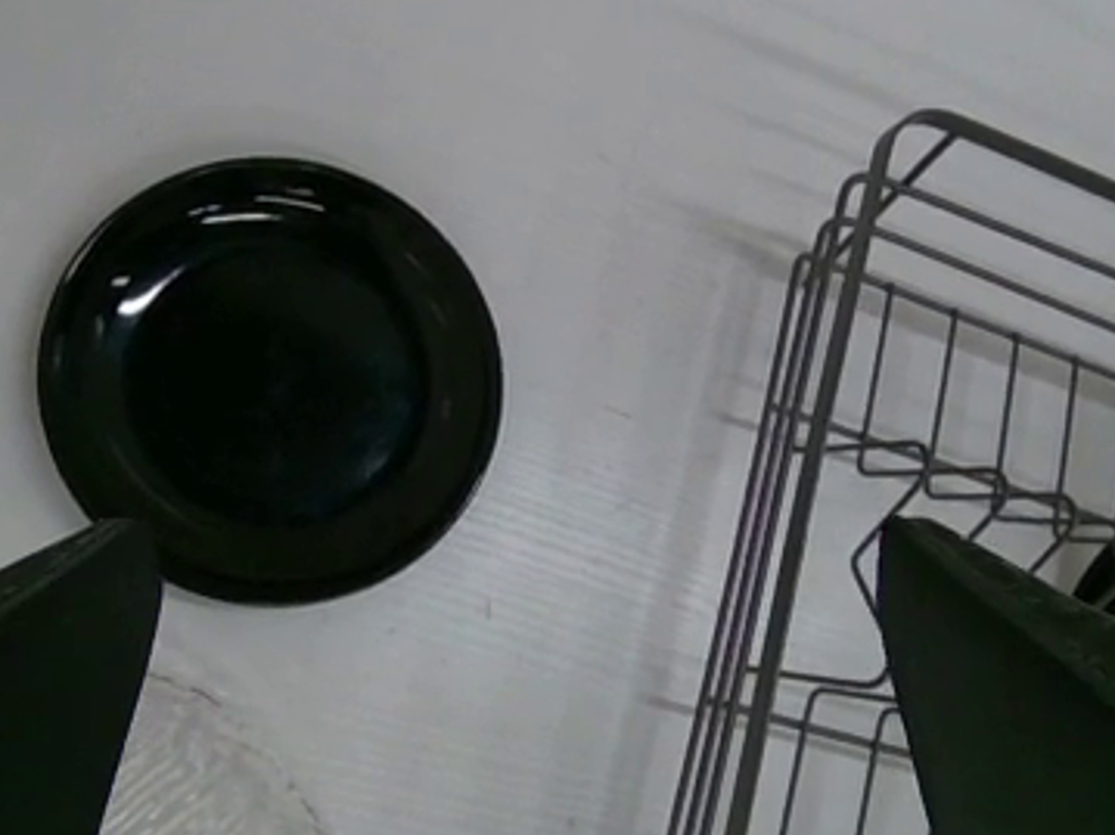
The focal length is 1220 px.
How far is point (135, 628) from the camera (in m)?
0.14
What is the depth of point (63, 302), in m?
0.38
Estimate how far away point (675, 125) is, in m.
0.48
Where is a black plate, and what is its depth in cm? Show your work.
Pixel: (268, 361)
Opposite edges: (94, 233), (450, 524)
Size in the image = √((450 − 94)² + (524 − 233)²) = 460 px
Physical size ≈ 14.9 cm
Depth = focal length × physical size / size in the image = 1220 × 14.9 / 460 = 39.5 cm
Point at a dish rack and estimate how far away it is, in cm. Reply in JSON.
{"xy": [992, 377], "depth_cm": 50.9}
